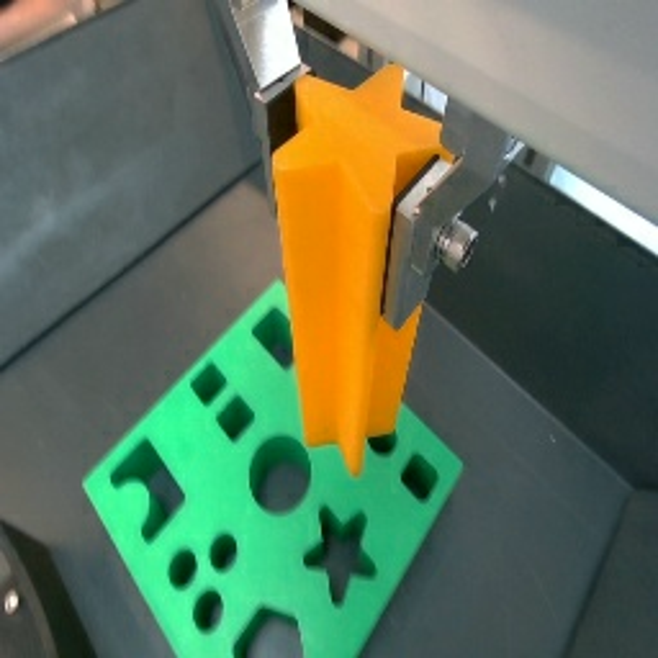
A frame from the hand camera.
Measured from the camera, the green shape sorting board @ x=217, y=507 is 32.9cm away.
